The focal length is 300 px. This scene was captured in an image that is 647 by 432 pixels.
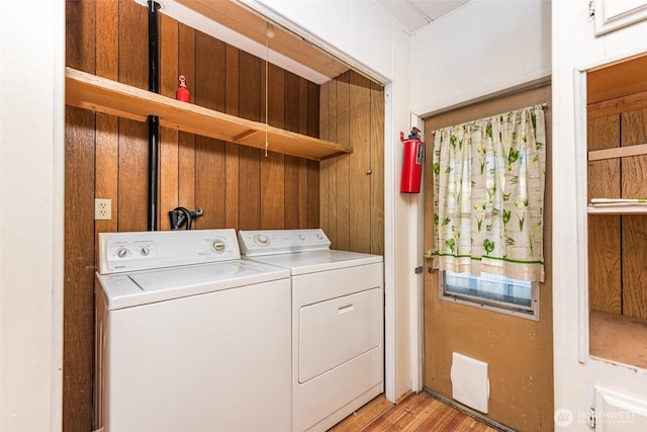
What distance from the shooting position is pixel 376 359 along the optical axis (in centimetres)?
198

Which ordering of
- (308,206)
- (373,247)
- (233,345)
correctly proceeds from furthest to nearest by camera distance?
1. (308,206)
2. (373,247)
3. (233,345)

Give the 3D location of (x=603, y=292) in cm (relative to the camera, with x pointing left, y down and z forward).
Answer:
(-136, 37, 146)

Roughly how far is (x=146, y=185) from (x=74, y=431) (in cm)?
130

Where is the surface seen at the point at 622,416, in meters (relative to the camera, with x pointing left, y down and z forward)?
(-1.01, 0.68, 1.01)

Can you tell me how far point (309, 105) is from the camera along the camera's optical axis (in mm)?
2596

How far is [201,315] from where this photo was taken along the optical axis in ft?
3.94

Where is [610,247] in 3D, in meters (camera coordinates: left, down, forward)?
(-1.38, 0.15, 1.44)

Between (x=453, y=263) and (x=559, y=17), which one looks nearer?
(x=559, y=17)

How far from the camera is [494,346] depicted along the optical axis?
1.76 meters

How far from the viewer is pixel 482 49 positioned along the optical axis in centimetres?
177

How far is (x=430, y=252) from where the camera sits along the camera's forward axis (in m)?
2.08

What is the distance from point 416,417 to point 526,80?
2.04 m

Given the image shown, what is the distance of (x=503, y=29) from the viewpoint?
5.52 ft

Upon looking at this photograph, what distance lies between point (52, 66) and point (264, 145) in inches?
53.2

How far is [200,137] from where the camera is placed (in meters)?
1.96

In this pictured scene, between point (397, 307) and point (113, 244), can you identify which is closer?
point (113, 244)

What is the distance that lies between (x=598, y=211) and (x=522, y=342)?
0.93 m

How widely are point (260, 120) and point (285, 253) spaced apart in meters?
1.02

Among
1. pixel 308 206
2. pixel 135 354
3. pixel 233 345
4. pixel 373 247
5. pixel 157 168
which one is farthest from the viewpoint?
pixel 308 206

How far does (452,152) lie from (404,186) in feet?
1.20

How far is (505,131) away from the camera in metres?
1.68

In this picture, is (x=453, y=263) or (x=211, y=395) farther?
(x=453, y=263)
